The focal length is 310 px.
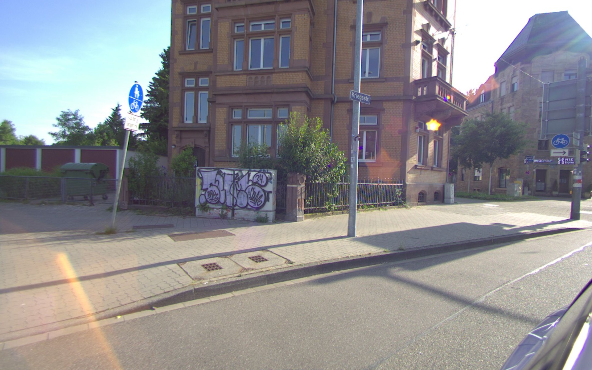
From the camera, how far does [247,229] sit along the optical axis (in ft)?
23.2

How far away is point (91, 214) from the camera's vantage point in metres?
8.82

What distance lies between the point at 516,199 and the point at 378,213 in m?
14.9

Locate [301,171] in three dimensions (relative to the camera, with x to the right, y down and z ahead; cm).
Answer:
(27, -28, 859)

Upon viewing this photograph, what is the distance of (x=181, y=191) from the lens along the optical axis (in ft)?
31.7

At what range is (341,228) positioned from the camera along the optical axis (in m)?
7.62

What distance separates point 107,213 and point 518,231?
1149 cm

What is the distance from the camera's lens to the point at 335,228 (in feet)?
24.7

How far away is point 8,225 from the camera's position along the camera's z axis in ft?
22.3

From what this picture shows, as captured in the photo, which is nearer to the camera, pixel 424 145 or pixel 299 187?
pixel 299 187

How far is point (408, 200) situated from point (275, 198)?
7076 millimetres

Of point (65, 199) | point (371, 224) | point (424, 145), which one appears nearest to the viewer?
point (371, 224)

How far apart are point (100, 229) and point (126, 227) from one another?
1.83ft

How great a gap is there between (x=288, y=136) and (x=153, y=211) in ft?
15.5

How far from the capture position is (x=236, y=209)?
8.57m

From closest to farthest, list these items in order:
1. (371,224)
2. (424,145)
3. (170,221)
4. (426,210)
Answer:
(170,221)
(371,224)
(426,210)
(424,145)

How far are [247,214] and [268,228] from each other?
1.39 m

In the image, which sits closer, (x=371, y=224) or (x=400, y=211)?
(x=371, y=224)

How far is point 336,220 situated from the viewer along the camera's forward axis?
28.4ft

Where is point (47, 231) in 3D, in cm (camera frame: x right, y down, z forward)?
(-500, 98, 626)

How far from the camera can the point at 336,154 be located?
9424mm

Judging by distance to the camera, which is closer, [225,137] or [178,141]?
[225,137]

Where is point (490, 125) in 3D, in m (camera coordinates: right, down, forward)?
(16.33, -4.45, 25.21)
